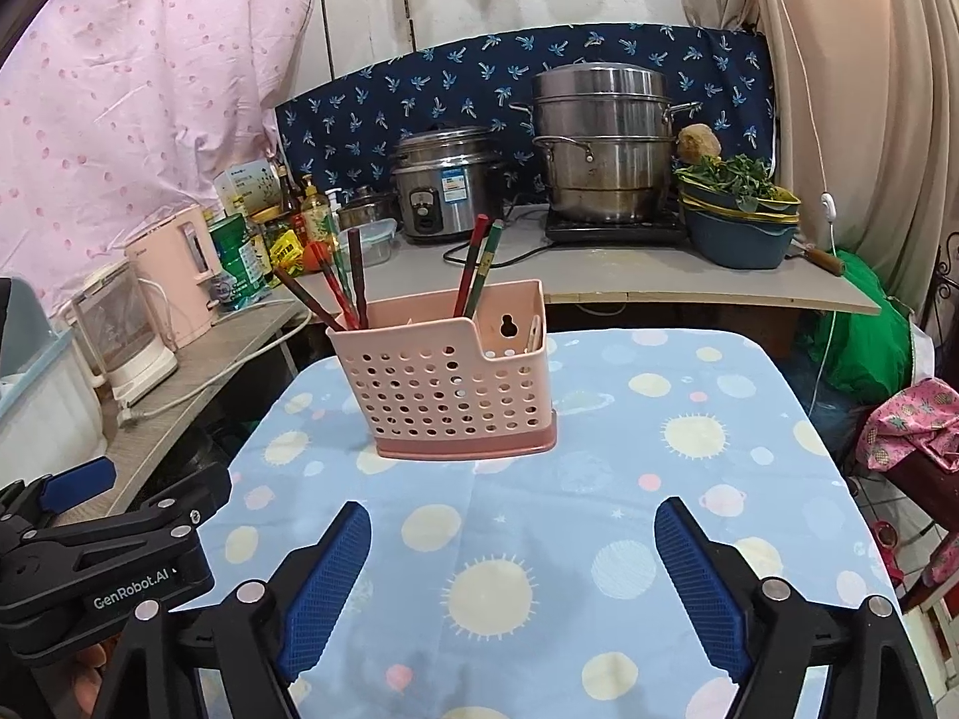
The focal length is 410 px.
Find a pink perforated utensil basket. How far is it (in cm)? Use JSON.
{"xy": [438, 385], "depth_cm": 34.5}
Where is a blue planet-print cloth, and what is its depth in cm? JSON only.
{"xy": [512, 660], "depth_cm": 23.1}
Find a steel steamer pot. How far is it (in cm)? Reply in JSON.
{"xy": [601, 119], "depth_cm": 59.5}
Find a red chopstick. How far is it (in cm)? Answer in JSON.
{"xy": [483, 220], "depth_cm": 25.7}
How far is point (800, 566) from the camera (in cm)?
23.9
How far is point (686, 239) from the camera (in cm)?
73.2
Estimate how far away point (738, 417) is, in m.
0.380
